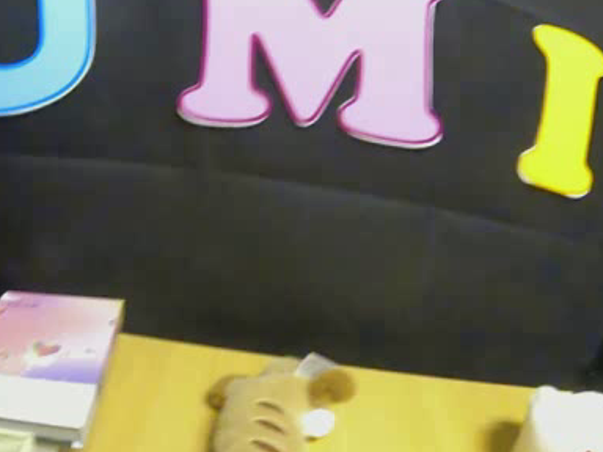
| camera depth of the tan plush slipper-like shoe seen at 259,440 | 44.1 cm |
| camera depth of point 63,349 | 47.3 cm |
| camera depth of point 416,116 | 69.7 cm |
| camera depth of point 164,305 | 74.0 cm |
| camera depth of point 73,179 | 66.7 cm |
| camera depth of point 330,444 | 53.5 cm |
